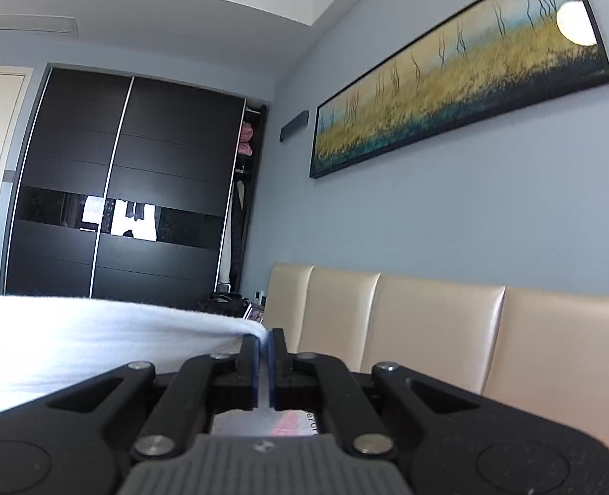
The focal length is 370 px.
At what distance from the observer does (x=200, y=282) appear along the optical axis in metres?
2.613

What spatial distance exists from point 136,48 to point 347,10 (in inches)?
62.04

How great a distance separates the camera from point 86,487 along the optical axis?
39 millimetres

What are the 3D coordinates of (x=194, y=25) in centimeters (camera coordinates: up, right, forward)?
(144.5, -67.8, 202.3)

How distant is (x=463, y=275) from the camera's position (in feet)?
3.066

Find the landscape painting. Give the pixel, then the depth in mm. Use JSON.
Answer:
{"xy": [460, 69], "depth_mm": 968}

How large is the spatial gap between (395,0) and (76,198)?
2.332 meters

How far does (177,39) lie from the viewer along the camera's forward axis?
220.1 cm

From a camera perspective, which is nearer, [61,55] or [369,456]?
[369,456]

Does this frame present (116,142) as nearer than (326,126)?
No

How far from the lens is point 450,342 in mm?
817

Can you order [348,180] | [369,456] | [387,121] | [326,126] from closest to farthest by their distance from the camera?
[369,456] < [387,121] < [348,180] < [326,126]

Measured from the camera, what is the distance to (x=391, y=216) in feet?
4.160

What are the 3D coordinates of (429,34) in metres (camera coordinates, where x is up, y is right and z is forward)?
(0.740, 0.455, 1.103)

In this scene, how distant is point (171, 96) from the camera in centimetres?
253.1

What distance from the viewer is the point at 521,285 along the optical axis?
2.474 feet

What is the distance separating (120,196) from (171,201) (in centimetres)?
37.5

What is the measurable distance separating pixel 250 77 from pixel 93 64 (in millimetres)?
1245
